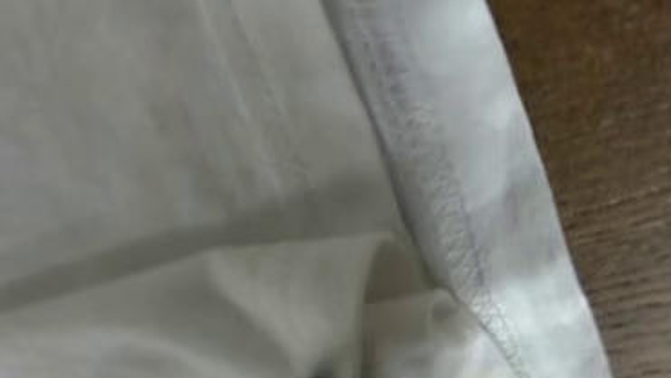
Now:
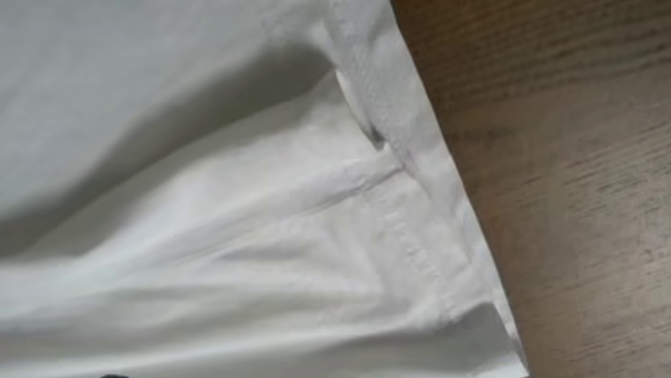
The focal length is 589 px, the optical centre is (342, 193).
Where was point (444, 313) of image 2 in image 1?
out of view
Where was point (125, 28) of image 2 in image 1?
[188, 341]
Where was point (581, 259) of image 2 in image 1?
out of view
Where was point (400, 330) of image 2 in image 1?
out of view
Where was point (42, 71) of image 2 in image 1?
[47, 377]
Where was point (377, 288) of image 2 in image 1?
out of view
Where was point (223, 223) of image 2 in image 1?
out of view
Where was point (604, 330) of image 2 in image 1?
out of view
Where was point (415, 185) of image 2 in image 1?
out of view
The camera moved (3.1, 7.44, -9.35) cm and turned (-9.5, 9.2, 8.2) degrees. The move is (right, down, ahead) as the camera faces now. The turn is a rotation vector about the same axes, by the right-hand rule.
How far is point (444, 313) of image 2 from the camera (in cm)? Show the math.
In image 1: out of view, so can't triangulate
Depth by eye ≈ 25.2 cm
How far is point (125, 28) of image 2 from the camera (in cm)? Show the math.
In image 1: (188, 341)
Lens distortion: small
With the camera's turn undone = (188, 341) rotated by (9.5, -9.2, -8.2) degrees = (105, 273)
Parallax in y = 273 − 28 = 245 px
Pixels from centre = 273 − 193 = 80 px
Depth = (focal length × move down − pixels from centre × move ahead) ÷ parallax = (589 × 7.44 − 80 × (-9.35)) ÷ 245 = (4382.16 − (-748)) ÷ 245 = 5130.16 ÷ 245 = 20.9 cm
